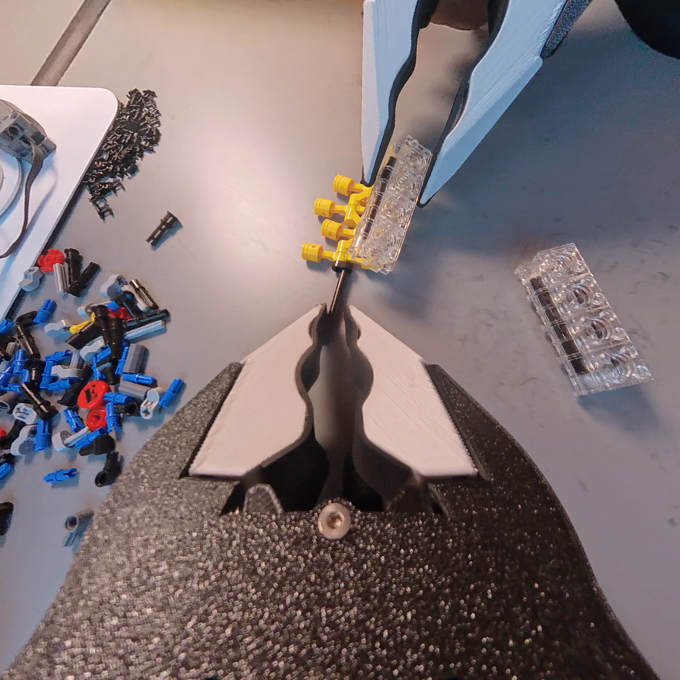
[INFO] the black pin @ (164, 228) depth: 19 centimeters
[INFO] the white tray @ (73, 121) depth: 22 centimeters
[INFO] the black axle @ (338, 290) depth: 15 centimeters
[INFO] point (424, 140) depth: 18 centimeters
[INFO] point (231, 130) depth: 21 centimeters
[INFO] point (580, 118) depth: 17 centimeters
